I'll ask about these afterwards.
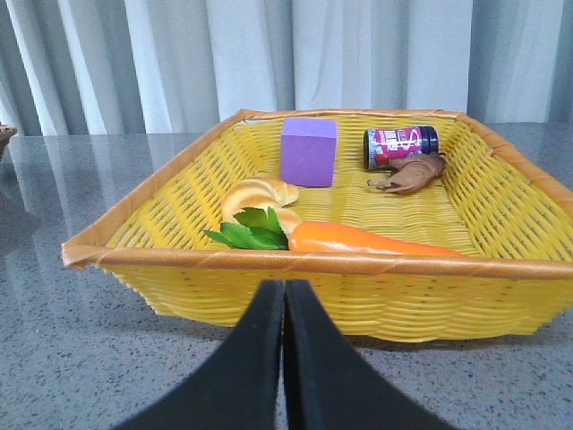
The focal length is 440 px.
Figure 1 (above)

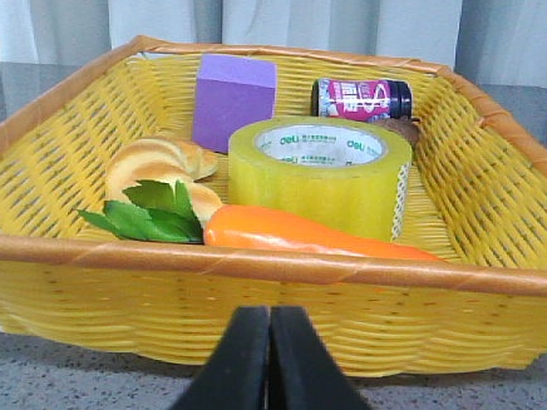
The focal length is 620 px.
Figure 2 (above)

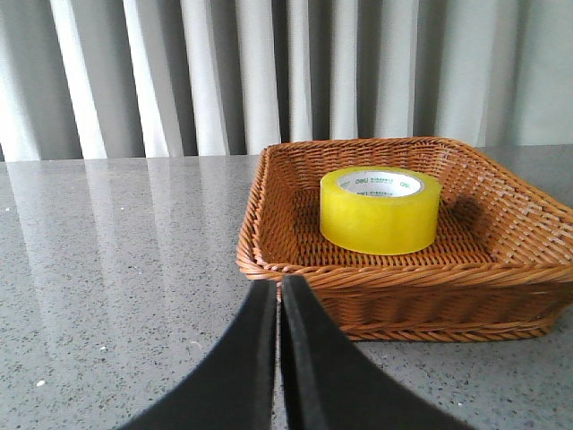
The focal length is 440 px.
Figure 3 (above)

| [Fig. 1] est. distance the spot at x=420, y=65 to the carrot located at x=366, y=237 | 0.48 m |
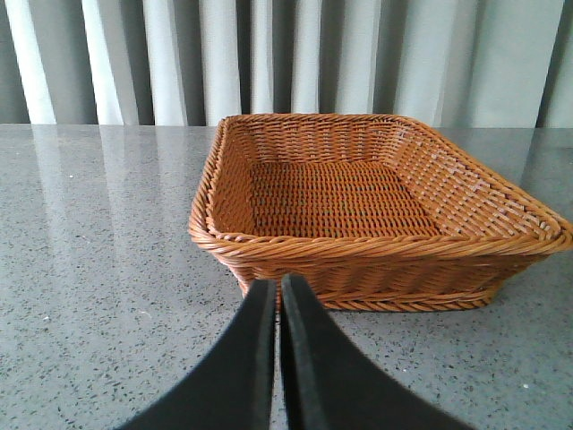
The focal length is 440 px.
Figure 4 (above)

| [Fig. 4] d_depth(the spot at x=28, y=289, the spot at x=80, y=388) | 0.08 m |
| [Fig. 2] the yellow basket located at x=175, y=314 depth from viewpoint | 0.23 m |
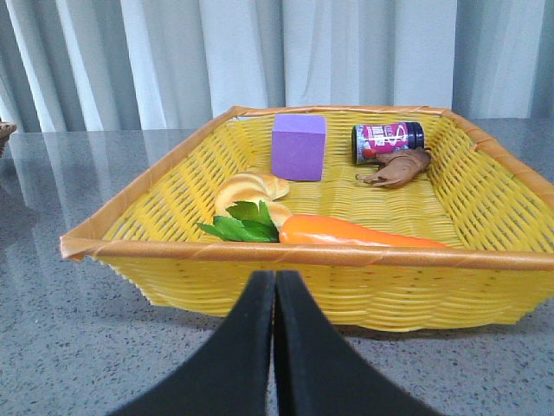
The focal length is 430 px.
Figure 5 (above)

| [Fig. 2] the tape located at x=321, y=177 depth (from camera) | 0.32 m |
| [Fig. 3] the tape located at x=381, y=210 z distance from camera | 0.38 m |
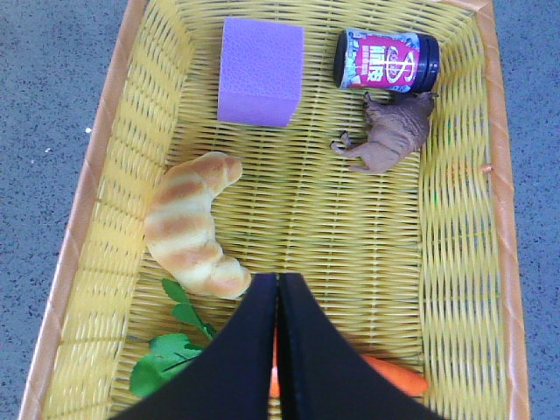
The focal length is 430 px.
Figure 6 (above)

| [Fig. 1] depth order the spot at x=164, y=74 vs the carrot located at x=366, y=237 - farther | the spot at x=164, y=74 |
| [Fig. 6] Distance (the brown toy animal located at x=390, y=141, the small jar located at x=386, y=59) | 0.07 m |
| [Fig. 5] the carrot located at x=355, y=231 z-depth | 0.30 m |
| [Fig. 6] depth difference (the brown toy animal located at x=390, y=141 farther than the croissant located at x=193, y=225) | 0.05 m |
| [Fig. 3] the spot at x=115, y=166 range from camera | 0.74 m |
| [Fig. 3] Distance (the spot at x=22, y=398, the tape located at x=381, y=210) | 0.29 m |
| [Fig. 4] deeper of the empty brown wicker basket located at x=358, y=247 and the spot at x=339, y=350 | the empty brown wicker basket located at x=358, y=247 |
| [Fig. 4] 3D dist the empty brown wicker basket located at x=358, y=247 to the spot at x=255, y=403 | 0.20 m |
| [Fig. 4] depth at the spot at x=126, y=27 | 0.70 m |
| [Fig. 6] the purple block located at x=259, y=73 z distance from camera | 0.32 m |
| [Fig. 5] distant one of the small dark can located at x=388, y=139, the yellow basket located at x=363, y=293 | the small dark can |
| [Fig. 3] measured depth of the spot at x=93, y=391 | 0.27 m |
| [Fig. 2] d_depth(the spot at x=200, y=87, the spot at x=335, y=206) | 0.13 m |
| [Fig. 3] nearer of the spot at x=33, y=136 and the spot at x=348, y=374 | the spot at x=348, y=374 |
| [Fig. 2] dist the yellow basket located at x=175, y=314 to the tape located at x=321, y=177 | 0.12 m |
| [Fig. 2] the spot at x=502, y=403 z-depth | 0.27 m |
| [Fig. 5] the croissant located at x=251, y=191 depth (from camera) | 0.37 m |
